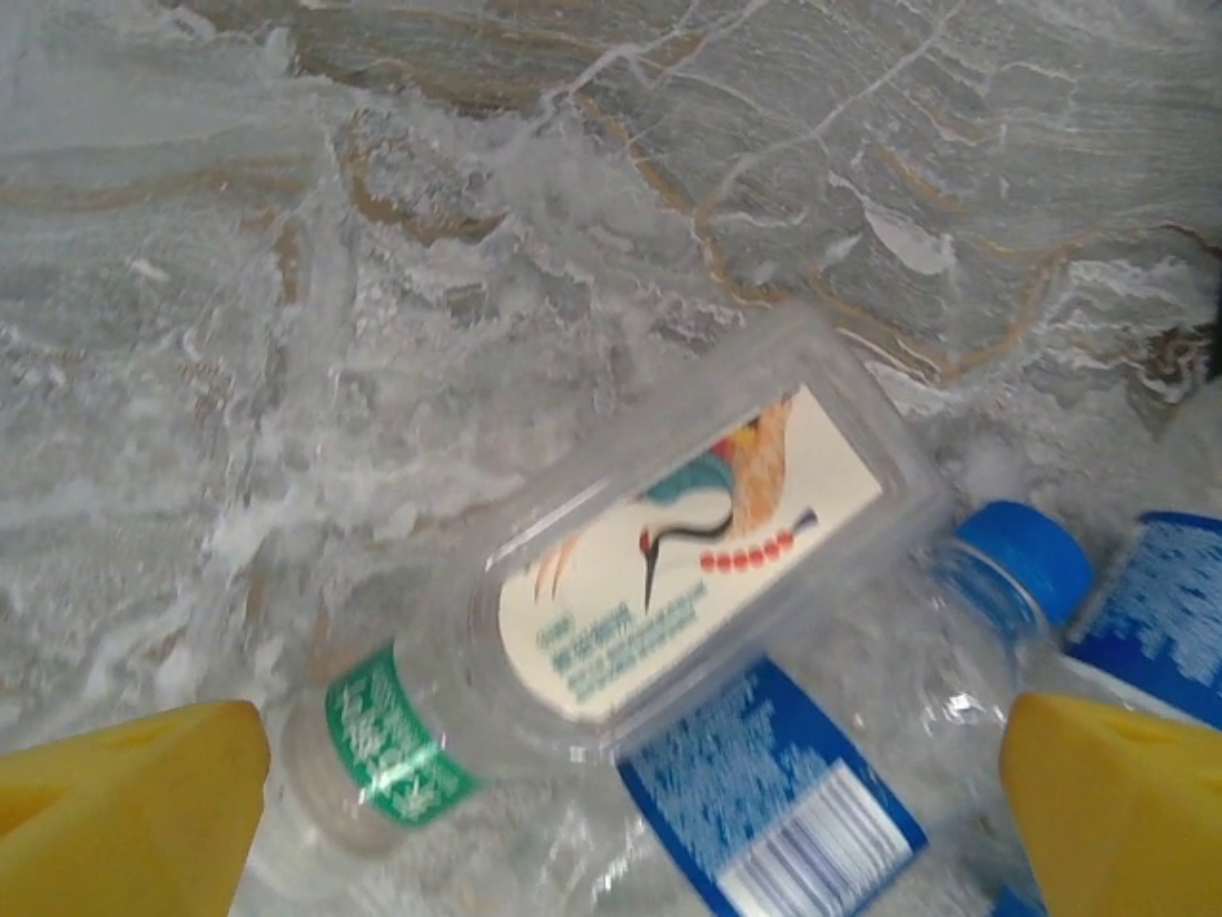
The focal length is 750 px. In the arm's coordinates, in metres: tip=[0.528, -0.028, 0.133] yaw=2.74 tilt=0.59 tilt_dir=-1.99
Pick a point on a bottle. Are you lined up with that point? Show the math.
Bottle: at (600, 600)
Going straight down, the gripper lands at: (627, 681)
Offset right in the image ≈ -0.005 m
Offset up in the image ≈ 0.014 m
Image right, in the arm's axes = (cos(yaw), sin(yaw)) = (cos(2.74), sin(2.74)) = (-0.920, 0.391)
Image up, in the arm's axes = (-sin(yaw), cos(yaw)) = (-0.391, -0.920)
Move = offset right × image right + offset up × image up = -0.005 × (-0.920, 0.391) + 0.014 × (-0.391, -0.920) = (-0.001, -0.015) m
Target = tip + move = (0.528, -0.028) + (-0.001, -0.015) = (0.527, -0.043) m
Length of the move = √((-0.001)² + (-0.015)²) = 0.015 m
Lined up (within 0.02 m)? 0.015 < 0.02, so yes
